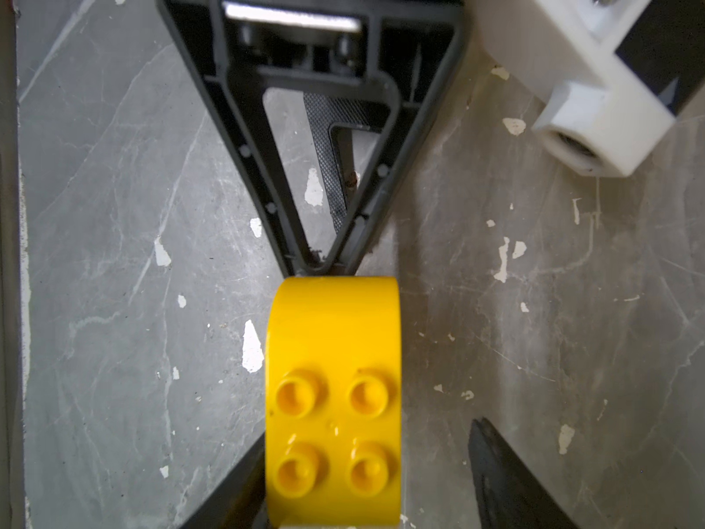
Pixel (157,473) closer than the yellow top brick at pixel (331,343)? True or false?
False

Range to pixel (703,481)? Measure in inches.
6.2 inches

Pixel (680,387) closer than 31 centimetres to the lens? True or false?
True

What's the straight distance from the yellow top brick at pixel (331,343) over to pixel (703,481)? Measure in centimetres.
24.9 centimetres

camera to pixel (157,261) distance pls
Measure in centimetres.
17.6 centimetres

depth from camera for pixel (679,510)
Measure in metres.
0.158 metres

